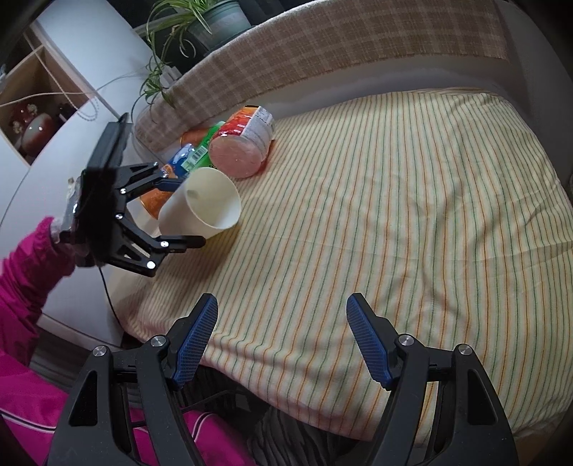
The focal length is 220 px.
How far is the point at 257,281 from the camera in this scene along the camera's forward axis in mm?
208

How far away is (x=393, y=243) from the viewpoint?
0.160 metres

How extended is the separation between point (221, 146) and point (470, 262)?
1.005 ft

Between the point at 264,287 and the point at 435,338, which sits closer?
the point at 435,338

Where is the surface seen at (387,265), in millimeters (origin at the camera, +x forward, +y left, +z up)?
(154, -80, -20)

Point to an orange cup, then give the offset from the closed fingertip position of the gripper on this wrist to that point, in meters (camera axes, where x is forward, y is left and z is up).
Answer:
(155,199), offset (0.244, 0.247, 0.112)

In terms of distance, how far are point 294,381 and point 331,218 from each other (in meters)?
0.146

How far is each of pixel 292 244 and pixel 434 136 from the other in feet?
0.664

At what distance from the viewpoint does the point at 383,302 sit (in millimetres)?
141

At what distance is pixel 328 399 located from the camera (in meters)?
0.120

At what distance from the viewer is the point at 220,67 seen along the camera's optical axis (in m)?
0.325

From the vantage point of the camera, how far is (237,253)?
9.53 inches

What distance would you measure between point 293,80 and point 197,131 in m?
0.274

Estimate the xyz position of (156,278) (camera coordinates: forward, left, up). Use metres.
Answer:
(0.301, 0.197, -0.062)

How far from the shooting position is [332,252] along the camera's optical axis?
185 mm

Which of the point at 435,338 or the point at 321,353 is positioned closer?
the point at 435,338

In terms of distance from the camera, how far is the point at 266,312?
0.605 ft
